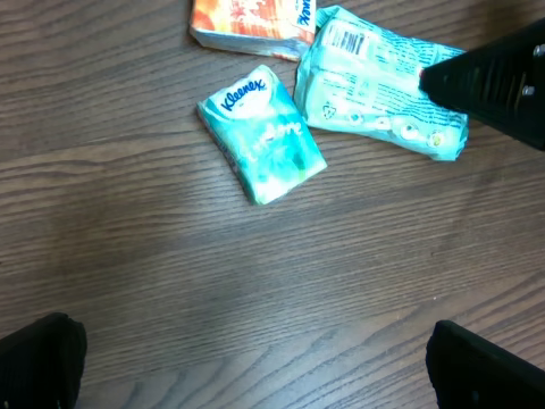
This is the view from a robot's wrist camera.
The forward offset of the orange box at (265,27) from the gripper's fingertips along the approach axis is 0.172 metres.
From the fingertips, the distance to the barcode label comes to 0.205 metres.
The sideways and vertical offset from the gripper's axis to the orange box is 0.008 metres to the right and 0.071 metres up.
